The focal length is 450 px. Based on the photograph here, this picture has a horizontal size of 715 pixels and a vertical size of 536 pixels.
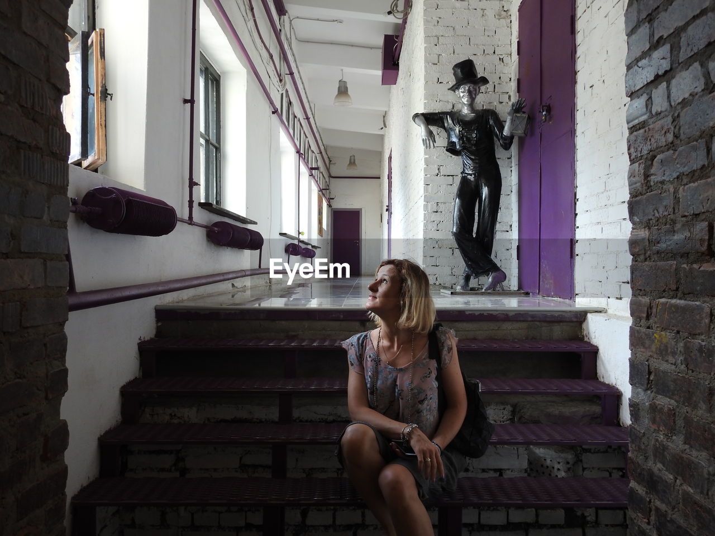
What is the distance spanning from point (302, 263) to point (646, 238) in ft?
26.1

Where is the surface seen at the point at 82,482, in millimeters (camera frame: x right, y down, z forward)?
(-1046, 816, 1727)

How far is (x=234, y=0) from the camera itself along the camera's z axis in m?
4.04

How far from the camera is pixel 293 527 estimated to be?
1.84m

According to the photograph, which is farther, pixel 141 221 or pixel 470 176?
pixel 470 176

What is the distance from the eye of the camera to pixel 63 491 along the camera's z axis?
51.5 inches

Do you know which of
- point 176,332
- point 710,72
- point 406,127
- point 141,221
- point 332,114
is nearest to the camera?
point 710,72

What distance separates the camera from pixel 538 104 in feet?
12.7

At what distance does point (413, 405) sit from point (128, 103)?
2.15 metres

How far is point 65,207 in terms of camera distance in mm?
1297

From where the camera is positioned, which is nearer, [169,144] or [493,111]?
[169,144]

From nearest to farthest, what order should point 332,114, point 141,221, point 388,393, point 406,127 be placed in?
point 388,393, point 141,221, point 406,127, point 332,114

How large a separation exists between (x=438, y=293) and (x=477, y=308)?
5.19ft

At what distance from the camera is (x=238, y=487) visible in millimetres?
1731

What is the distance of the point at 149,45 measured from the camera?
2.46 m

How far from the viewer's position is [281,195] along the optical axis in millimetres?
7254

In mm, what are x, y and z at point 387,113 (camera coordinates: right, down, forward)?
(682, -3461, 10156)

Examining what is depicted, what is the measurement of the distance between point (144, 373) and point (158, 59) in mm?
1746

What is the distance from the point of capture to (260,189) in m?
5.16

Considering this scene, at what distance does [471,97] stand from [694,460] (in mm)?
3491

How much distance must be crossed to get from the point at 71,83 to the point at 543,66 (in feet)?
11.3

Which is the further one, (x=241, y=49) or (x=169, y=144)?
(x=241, y=49)

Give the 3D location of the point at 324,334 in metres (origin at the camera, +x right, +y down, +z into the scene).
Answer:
(-0.18, 0.36, 2.48)
